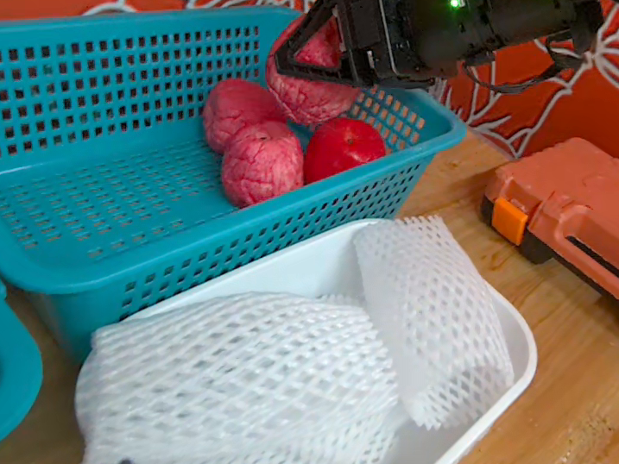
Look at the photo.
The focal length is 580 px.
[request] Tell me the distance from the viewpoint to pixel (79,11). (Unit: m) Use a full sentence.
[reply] Seen from the camera, pixel (79,11) lies at a depth of 0.515 metres.
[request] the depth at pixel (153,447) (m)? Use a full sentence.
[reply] The z-distance from the camera to pixel (153,447) is 0.274 metres.
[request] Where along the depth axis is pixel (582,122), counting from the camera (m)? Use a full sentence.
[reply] The distance from the camera to pixel (582,122) is 0.677 metres.
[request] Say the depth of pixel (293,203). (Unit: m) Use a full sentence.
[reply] Pixel (293,203) has a depth from the camera of 0.367 metres.
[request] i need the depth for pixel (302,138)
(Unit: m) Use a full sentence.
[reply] The distance from the camera to pixel (302,138) is 0.535 metres.
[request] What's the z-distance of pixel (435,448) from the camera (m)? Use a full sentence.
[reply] Seen from the camera, pixel (435,448) lies at a depth of 0.314 metres.
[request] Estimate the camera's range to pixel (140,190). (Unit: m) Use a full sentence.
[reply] The range from the camera to pixel (140,190) is 0.521 metres.
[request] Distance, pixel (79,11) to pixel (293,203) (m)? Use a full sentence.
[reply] In the real scene, pixel (79,11) and pixel (293,203) are separated by 0.278 metres, point to point.
